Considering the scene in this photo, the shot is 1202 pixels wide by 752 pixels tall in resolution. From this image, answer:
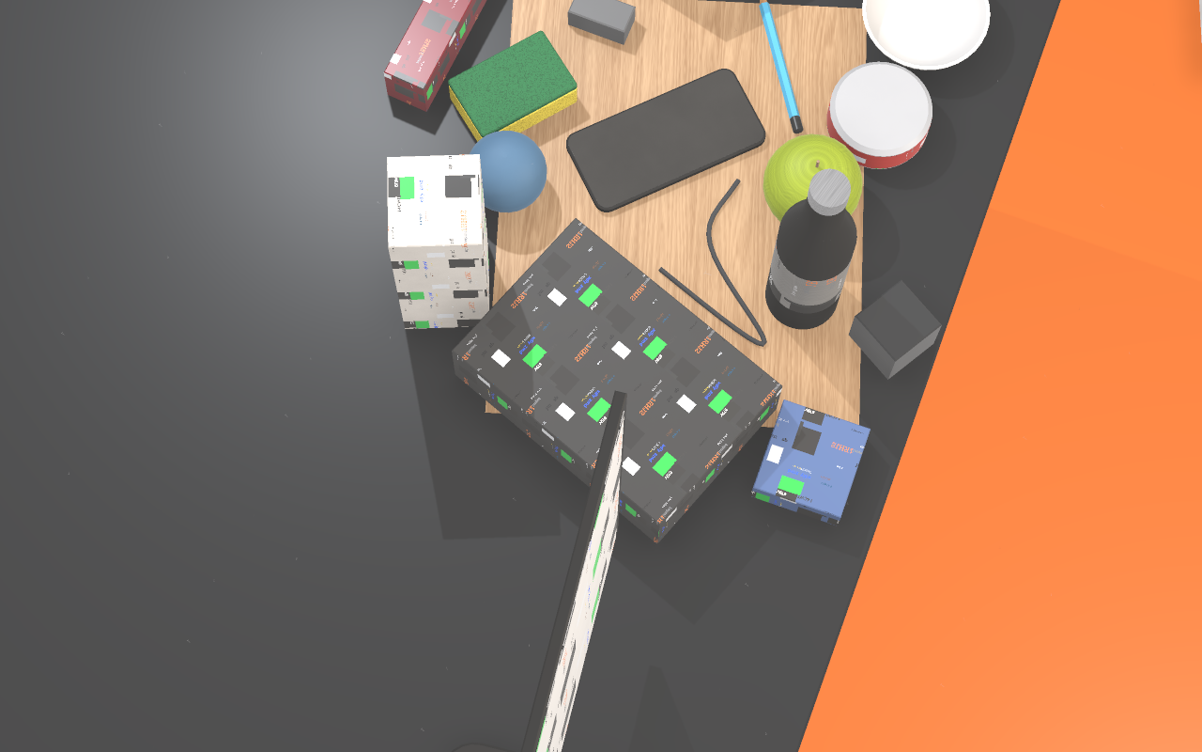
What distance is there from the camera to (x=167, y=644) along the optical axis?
188.8 cm

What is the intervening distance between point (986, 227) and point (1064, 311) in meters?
0.137

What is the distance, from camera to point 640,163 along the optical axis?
2.006m

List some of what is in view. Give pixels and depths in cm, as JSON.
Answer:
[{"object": "bottle", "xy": [812, 254], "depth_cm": 182.6}, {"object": "can", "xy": [880, 114], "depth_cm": 199.3}]

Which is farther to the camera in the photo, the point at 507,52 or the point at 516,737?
the point at 507,52

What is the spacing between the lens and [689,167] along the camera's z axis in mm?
2005

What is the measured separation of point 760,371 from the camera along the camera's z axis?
189.4 centimetres

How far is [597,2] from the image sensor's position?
2030mm

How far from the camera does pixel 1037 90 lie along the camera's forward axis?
2.944 metres

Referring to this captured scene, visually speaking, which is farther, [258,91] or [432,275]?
[258,91]

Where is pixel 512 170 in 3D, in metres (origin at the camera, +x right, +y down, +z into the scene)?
(-0.071, -0.165, 1.943)

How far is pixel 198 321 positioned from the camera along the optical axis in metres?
1.969

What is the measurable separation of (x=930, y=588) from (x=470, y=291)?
1.035 m

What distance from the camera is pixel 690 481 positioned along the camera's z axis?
73.48 inches

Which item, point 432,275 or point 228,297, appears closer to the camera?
point 432,275

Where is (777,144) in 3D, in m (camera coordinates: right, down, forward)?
(0.147, -0.193, 2.021)

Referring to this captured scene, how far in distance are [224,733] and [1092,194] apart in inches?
56.94

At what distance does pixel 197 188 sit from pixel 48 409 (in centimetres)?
22.1
